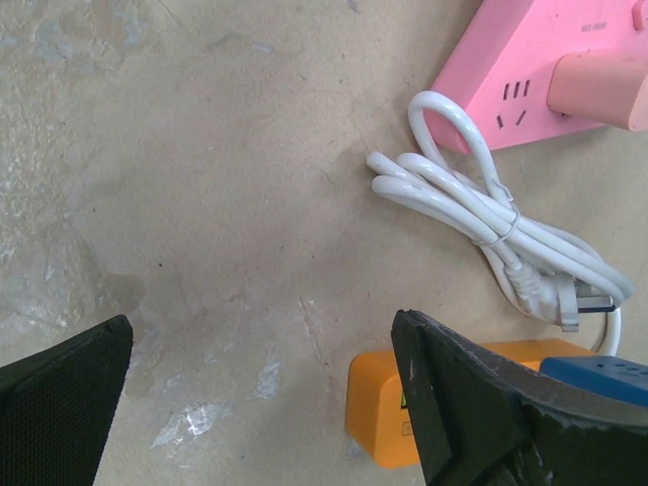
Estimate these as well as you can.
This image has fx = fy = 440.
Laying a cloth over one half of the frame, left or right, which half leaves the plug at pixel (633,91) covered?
right

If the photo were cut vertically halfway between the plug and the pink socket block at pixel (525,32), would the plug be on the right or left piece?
right

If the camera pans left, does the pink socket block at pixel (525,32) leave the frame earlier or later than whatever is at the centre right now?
earlier

